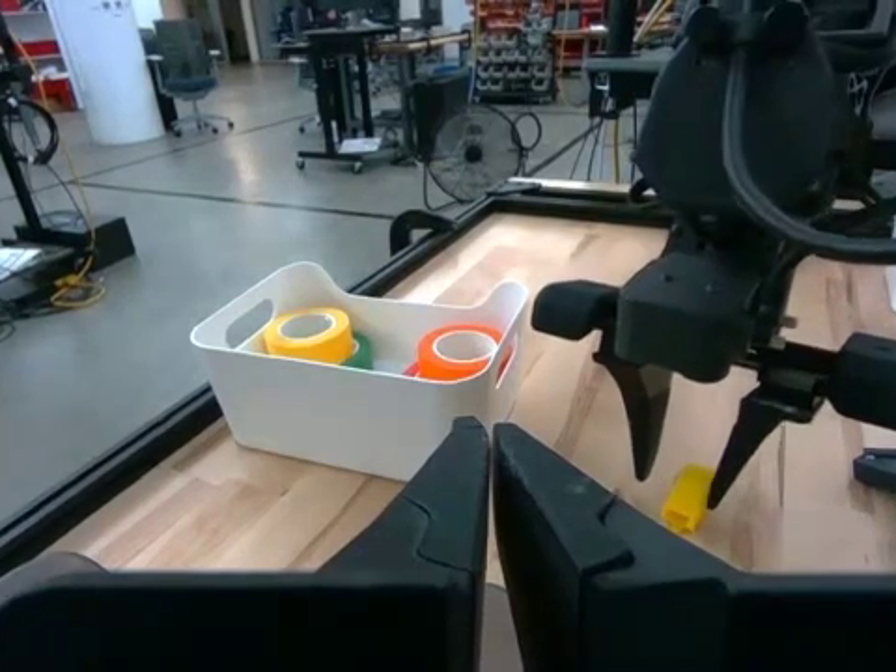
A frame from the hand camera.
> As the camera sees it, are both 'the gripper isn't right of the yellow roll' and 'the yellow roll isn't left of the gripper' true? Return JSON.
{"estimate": "no"}
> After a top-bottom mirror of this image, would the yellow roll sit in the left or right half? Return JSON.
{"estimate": "left"}
